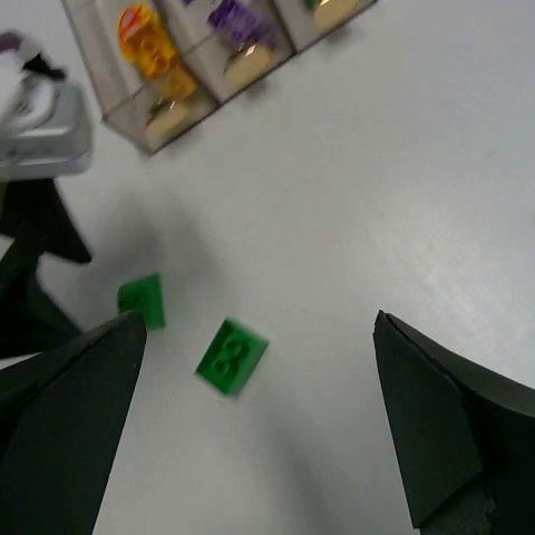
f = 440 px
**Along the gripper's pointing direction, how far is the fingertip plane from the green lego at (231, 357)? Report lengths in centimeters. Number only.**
7.3

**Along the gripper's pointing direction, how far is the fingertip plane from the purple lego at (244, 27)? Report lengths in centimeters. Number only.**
31.3

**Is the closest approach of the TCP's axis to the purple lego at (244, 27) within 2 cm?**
No

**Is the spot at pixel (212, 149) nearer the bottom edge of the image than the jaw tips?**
No

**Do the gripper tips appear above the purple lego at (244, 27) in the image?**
No

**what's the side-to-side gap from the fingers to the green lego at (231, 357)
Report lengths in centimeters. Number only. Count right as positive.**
-2.8

